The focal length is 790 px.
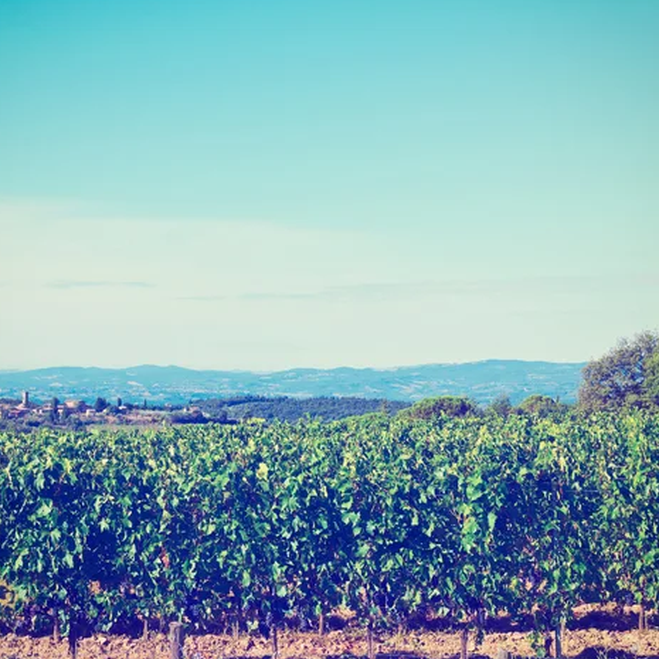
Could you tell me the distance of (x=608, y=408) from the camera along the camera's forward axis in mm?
46462

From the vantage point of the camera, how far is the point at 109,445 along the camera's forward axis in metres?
14.0

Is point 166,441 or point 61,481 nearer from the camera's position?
point 61,481

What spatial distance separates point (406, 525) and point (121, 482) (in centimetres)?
412

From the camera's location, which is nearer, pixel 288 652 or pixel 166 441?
pixel 288 652

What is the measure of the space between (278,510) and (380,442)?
407cm

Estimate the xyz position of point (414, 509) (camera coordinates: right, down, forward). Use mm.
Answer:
(1207, 2566, 11375)

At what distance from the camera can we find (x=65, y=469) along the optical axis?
36.5 feet

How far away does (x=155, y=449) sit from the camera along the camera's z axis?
14.2m

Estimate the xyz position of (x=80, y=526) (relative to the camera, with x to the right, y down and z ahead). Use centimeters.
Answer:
(-346, 274, 1092)

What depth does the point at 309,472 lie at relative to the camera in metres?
11.5

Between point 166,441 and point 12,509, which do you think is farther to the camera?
point 166,441

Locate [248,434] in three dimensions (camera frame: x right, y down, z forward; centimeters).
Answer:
(-169, 219, 1644)

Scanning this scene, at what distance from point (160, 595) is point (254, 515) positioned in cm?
170

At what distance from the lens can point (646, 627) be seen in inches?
526

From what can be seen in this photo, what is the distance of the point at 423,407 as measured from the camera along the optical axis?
166ft

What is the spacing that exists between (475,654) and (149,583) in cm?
501

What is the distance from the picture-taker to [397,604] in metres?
11.5

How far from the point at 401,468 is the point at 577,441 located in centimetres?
409

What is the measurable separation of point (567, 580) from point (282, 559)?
402cm

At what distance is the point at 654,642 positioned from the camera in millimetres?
12678
